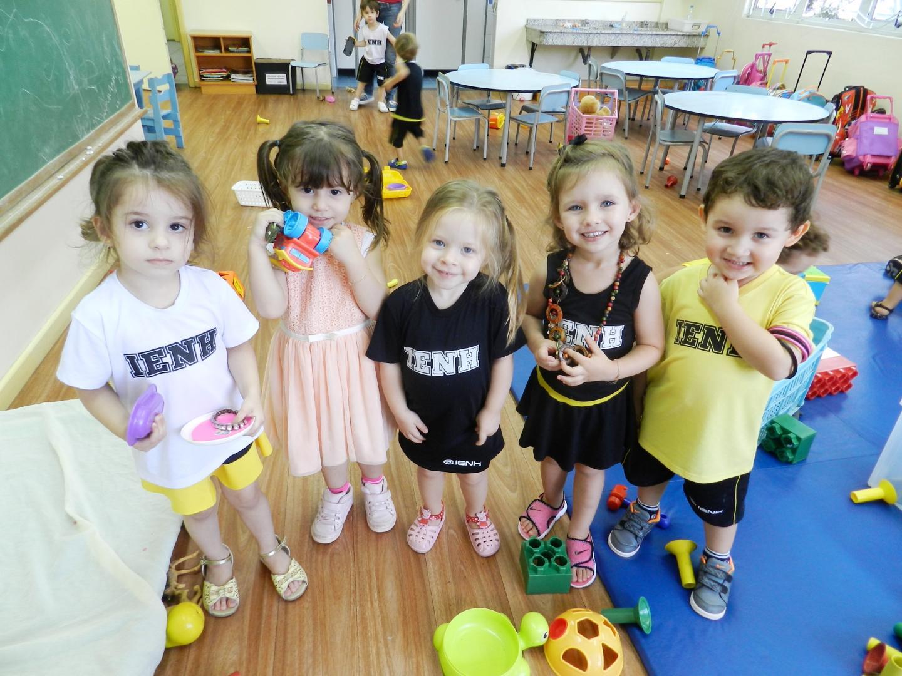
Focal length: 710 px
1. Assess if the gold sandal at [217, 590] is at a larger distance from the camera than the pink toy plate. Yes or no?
Yes.
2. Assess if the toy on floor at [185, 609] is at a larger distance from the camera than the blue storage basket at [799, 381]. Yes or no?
No.
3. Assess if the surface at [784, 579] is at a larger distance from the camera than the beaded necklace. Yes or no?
Yes.
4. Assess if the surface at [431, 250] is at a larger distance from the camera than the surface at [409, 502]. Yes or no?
No.
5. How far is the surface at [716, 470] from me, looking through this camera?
3.9 feet.
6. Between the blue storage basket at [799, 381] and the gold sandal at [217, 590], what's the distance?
4.5 feet.
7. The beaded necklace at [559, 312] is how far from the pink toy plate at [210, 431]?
1.9 feet.
